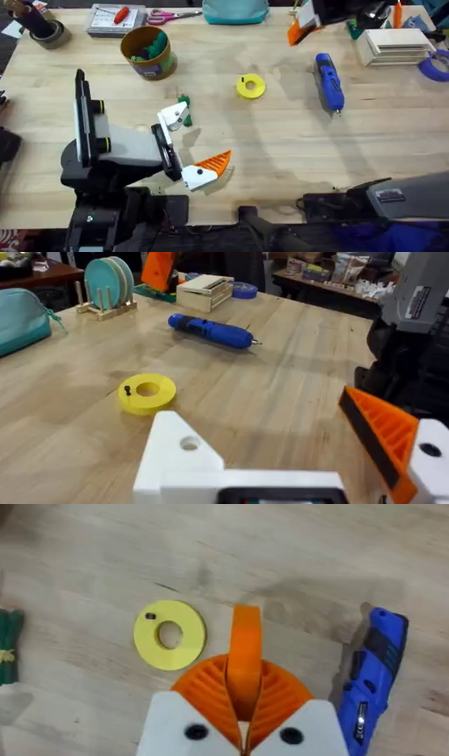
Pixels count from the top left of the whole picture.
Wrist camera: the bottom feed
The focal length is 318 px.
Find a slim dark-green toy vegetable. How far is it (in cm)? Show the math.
Location: (5, 647)
Edge pixels: (6, 610), (6, 683)
Size in pixels = 683 - 610 = 73 px
Real size: about 9.6 cm
Depth = focal length * real size / size in pixels = 318 * 9.6 / 73 = 41.8 cm
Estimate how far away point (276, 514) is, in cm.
39.4
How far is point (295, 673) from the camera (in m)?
0.41
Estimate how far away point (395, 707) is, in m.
0.41
